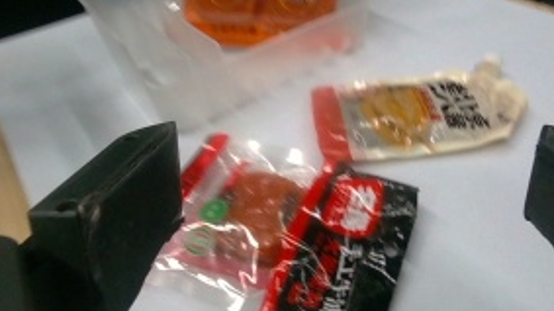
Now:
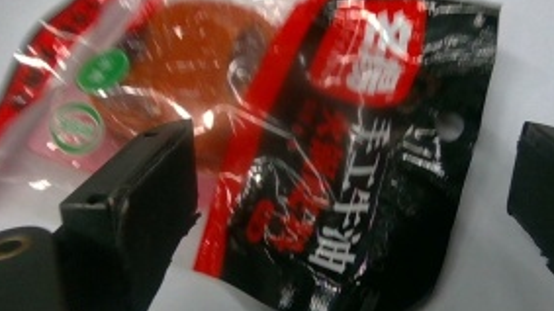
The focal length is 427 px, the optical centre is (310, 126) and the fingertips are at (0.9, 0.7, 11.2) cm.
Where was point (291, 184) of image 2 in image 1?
[311, 275]
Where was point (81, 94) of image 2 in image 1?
[201, 223]
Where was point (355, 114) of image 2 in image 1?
[344, 241]
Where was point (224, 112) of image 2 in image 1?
[277, 237]
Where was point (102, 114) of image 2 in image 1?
[213, 234]
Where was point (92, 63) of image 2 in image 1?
[207, 206]
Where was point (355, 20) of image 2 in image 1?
[345, 189]
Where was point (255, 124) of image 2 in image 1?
[293, 243]
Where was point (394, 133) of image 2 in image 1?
[363, 252]
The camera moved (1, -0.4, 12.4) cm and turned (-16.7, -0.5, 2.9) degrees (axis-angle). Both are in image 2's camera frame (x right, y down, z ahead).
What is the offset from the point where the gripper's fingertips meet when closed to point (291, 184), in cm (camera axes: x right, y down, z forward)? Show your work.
Same point in image 1: (311, 275)
Lens distortion: small, but the shift is too small to rely on once the turn is undone
Depth ≈ 11.4 cm
Right of the camera = (x − centre x) × depth / focal length = (291 − 310) × 11.4 / 427 = -0.5 cm
Down from the camera = (y − centre y) × depth / focal length = (184 − 126) × 11.4 / 427 = 1.5 cm
From the fingertips = (right, down, depth) − fingertips = (-0.5, 1.5, 11.4) − (0.9, 0.7, 11.2) = (-1.4, 0.8, 0.2) cm
Between the fingers? yes
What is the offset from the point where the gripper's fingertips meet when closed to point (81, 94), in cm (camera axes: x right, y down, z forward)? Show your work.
Same point in image 1: (201, 223)
Lens distortion: small
With the camera's turn undone = (201, 223) rotated by (16.7, 0.5, -2.9) degrees = (209, 102)
Disparity in x = 209 − 81 = 128 px
Pixels from centre = 209 − 310 = -101 px
Depth = (focal length × move right − pixels from centre × move ahead) / disparity = (427 × 1 − (-101) × 12.4) / 128 = (427 − (-1252.4)) / 128 = 1679.4 / 128 = 13.1 cm
Right of the camera = (x − centre x) × depth / focal length = (81 − 310) × 13.1 / 427 = -7.0 cm
Down from the camera = (y − centre y) × depth / focal length = (94 − 126) × 13.1 / 427 = -1.0 cm
From the fingertips = (right, down, depth) − fingertips = (-7.0, -1.0, 13.1) − (0.9, 0.7, 11.2) = (-7.9, -1.7, 1.9) cm
Between the fingers? no
